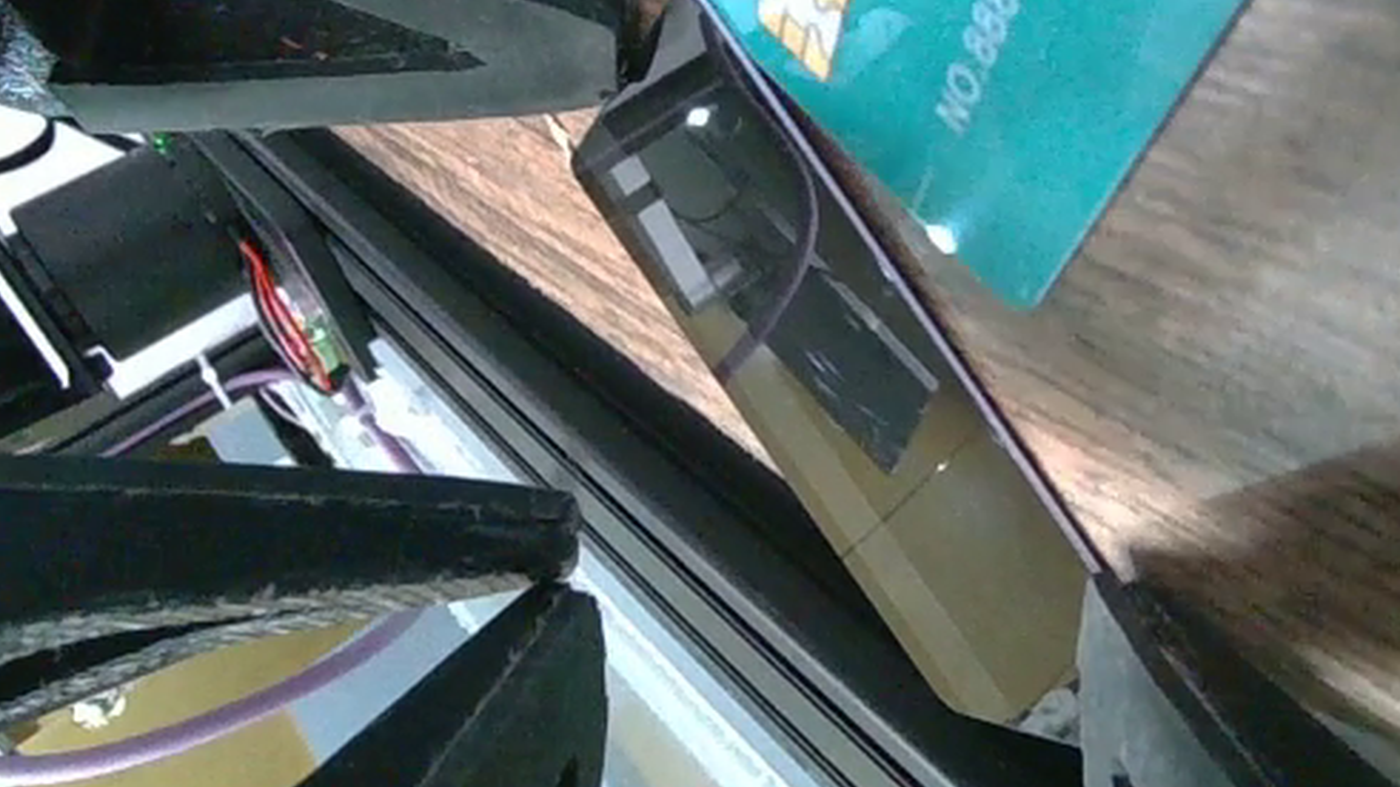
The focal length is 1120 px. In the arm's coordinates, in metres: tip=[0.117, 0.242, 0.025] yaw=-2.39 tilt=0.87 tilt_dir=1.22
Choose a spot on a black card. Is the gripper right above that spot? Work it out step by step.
Black card: at (805, 355)
Going straight down, the gripper lands at: (992, 512)
Error right in the image ≈ -0.025 m
Error up in the image ≈ 0.001 m
Image right, in the arm's axes = (cos(yaw), sin(yaw)) = (cos(-2.39), sin(-2.39)) = (-0.731, -0.683)
Image up, in the arm's axes = (-sin(yaw), cos(yaw)) = (0.683, -0.731)
Move = error right × image right + error up × image up = -0.025 × (-0.731, -0.683) + 0.001 × (0.683, -0.731) = (0.019, 0.016) m
Target = tip + move = (0.117, 0.242) + (0.019, 0.016) = (0.136, 0.258) m
Distance to move = √(0.019² + 0.016²) = 0.025 m
Lined up (within 0.02 m)? 0.025 ≥ 0.02, so no
